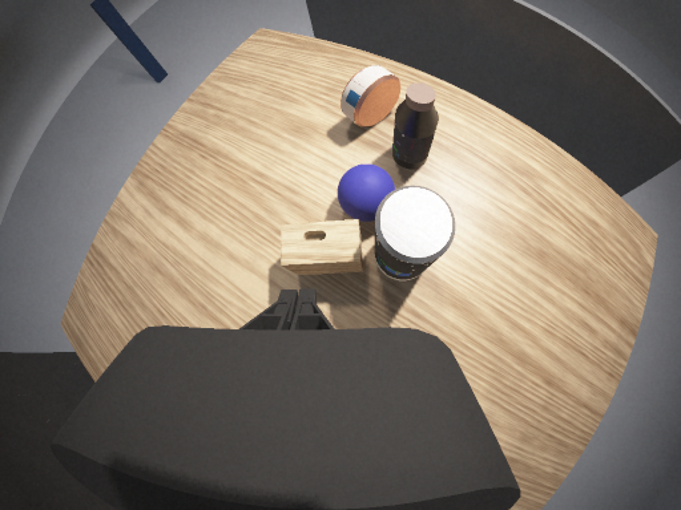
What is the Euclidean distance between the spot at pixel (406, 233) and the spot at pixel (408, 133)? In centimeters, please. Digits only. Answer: 13.4
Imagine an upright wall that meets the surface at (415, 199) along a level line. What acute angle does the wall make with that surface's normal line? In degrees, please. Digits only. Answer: 0
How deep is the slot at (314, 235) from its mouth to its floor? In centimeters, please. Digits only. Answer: 1.1
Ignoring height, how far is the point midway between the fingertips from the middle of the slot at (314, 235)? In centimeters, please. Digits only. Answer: 6.6
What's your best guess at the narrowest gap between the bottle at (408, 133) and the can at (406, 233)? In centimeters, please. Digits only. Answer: 8.1
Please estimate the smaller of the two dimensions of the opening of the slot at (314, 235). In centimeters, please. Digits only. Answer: 1.0
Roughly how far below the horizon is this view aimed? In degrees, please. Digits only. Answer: 77
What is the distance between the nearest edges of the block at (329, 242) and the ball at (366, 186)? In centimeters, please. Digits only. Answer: 1.1
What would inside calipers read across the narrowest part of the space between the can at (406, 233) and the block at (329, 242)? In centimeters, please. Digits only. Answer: 1.4
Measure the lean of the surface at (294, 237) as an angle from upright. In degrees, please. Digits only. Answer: 90
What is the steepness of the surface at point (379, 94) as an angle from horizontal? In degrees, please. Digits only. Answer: 90
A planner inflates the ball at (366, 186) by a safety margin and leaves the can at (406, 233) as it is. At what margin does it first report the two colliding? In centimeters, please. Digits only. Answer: 1.0
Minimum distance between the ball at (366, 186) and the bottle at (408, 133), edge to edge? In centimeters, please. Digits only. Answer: 3.7
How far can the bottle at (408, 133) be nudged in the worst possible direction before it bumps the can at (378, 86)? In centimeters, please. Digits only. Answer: 4.1
